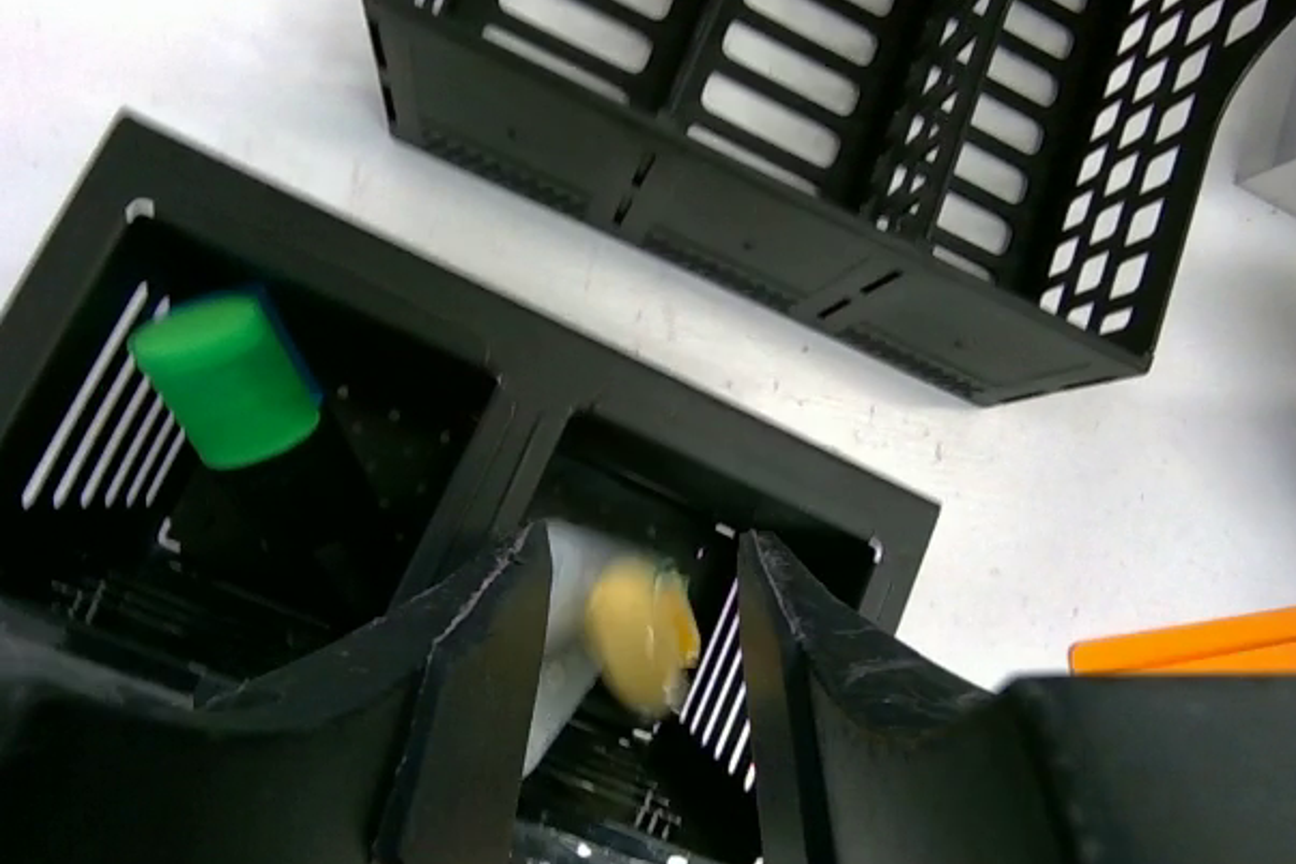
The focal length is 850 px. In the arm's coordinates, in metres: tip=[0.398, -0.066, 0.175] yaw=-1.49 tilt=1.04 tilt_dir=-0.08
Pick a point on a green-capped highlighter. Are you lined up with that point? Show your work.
Green-capped highlighter: at (226, 375)
Spot straight below the gripper: (543, 556)
Gap right in the picture ~ -0.079 m
Gap up in the picture ~ 0.036 m
Picture right, in the arm's axes = (cos(yaw), sin(yaw)) = (cos(-1.49), sin(-1.49)) = (0.081, -0.997)
Picture up, in the arm's axes = (-sin(yaw), cos(yaw)) = (0.997, 0.081)
Move = gap right * picture right + gap up * picture up = -0.079 * (0.081, -0.997) + 0.036 * (0.997, 0.081) = (0.029, 0.082) m
Target = tip + move = (0.398, -0.066) + (0.029, 0.082) = (0.427, 0.016) m
Length of the move = sqrt(0.029**2 + 0.082**2) = 0.087 m
Lined up (within 0.02 m)? 0.087 >= 0.02, so no
